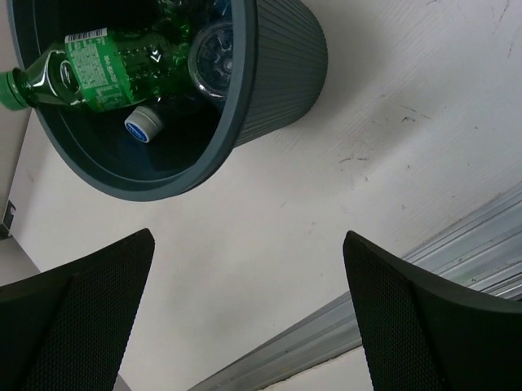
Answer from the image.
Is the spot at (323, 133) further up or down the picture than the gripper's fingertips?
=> up
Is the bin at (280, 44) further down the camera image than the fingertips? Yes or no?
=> no
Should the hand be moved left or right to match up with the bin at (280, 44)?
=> right
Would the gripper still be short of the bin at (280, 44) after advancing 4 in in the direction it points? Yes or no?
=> yes
